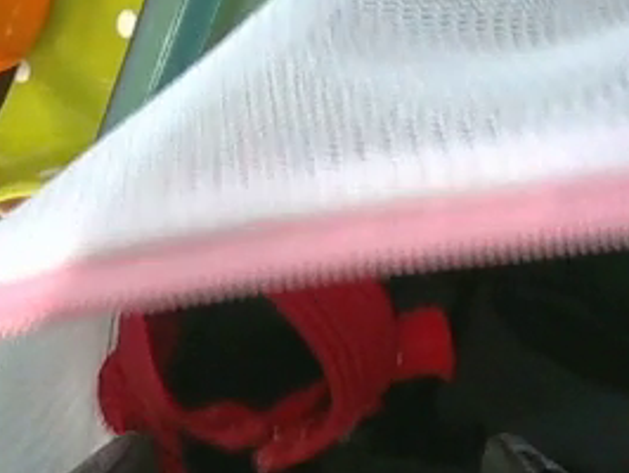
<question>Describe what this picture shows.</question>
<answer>A white mesh fabric with a pink zipper edge is open over a red strappy fabric item and dark material, with a dotted yellow-green surface in the corner.</answer>
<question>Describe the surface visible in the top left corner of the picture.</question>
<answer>It is a yellow-green surface with white dots.</answer>
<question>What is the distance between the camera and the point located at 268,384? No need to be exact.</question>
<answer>0.15 m.</answer>
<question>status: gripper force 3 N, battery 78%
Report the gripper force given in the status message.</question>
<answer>3 N</answer>
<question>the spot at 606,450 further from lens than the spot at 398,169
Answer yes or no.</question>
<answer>Yes.</answer>
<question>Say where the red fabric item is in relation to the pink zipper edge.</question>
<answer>below the pink zipper edge</answer>
